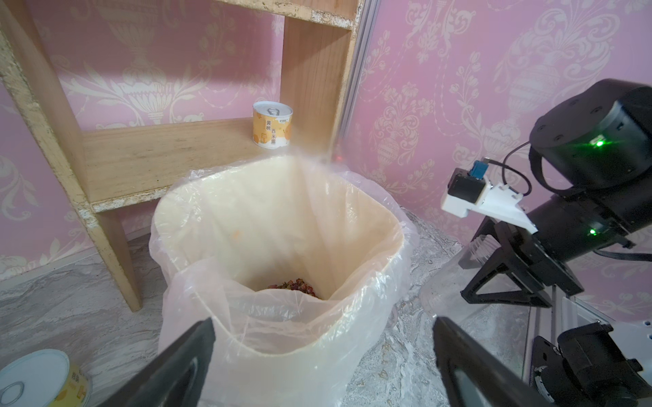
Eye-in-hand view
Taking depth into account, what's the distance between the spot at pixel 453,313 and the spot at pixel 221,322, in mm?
They're about 340 millimeters apart.
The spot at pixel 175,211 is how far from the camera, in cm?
The spot at pixel 175,211 sits about 21.1 centimeters away.
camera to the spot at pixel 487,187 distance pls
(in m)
0.251 meters.
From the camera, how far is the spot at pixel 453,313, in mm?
Roughly 345 millimeters.
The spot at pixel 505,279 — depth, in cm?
It's about 26.4 centimeters away.
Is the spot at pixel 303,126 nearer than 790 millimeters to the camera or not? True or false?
True.
